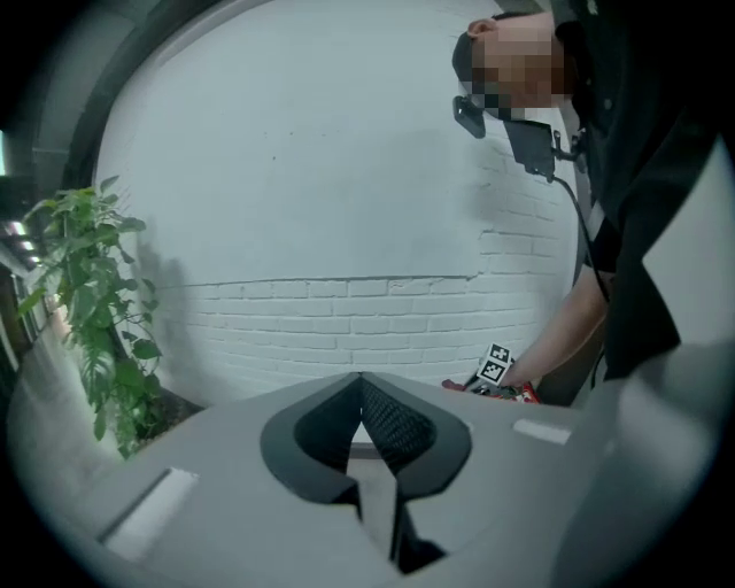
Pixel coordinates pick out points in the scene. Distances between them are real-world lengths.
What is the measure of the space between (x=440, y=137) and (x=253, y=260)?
655 mm

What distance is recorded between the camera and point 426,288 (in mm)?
493

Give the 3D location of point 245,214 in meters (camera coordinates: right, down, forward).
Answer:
(-0.372, -0.236, 0.437)

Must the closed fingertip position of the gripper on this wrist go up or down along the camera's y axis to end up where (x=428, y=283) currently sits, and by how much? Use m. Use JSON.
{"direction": "up", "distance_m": 0.079}

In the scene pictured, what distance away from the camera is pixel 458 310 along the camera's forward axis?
51.1 centimetres

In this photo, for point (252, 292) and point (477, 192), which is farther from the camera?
point (252, 292)

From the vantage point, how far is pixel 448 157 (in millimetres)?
380

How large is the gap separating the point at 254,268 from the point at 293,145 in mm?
383

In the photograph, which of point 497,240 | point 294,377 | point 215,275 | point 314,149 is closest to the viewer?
point 314,149

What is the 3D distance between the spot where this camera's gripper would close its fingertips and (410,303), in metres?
0.416

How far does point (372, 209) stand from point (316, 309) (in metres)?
0.334

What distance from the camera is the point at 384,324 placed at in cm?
53.1

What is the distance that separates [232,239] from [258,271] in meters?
0.142

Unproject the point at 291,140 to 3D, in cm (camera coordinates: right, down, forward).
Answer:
(-21.5, -42.5, 37.2)

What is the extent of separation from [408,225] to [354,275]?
200 mm

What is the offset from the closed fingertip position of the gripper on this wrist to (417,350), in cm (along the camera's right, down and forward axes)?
(15.8, 14.5, 44.6)

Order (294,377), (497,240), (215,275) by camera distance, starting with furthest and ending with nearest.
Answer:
(294,377) > (215,275) > (497,240)

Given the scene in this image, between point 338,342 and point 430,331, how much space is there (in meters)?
0.302

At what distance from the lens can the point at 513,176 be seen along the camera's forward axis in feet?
1.252

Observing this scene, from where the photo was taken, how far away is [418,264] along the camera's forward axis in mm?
472

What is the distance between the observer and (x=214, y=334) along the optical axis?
58.0cm

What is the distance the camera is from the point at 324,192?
1.373 ft

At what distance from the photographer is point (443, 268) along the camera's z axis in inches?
18.60

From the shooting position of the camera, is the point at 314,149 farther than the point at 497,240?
No

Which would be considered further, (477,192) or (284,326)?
(284,326)

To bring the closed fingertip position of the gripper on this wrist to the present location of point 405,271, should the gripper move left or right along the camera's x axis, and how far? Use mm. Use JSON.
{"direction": "right", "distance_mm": 98}

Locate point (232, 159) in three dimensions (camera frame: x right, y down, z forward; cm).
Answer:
(-42.5, -41.8, 38.1)
